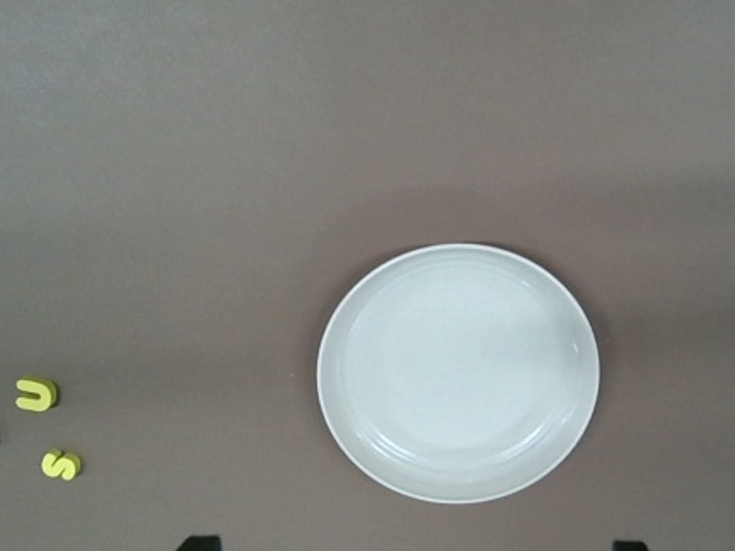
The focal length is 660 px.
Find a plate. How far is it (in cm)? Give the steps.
Location: (459, 353)
Endpoints: (318, 373), (599, 373)
Size in the image = 599 - 318 = 281 px
True size ≈ 19.8 cm
Depth = focal length × true size / size in the image = 660 × 19.8 / 281 = 46.5 cm
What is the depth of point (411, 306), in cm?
46.5
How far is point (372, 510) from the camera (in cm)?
52.3
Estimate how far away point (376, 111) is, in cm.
42.8
